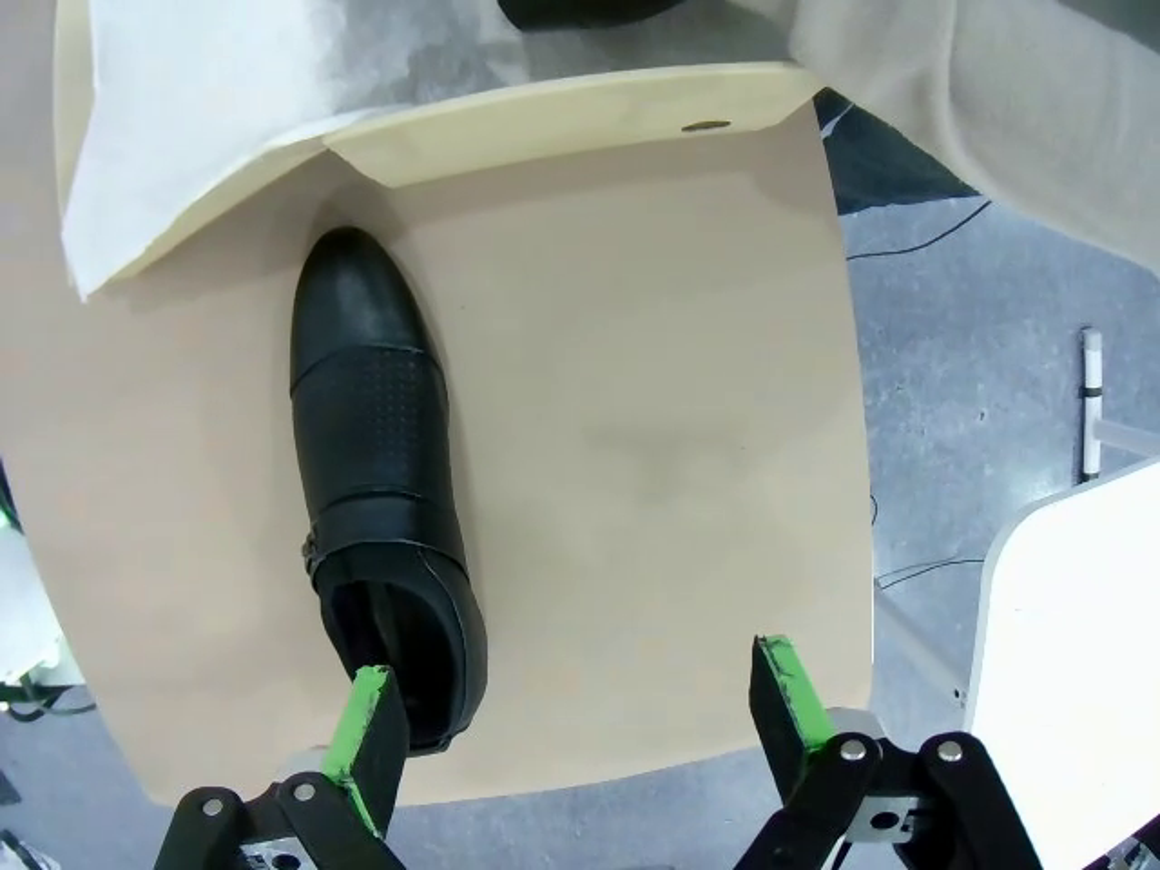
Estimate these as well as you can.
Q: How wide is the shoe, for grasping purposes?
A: It's about 2.9 inches across.
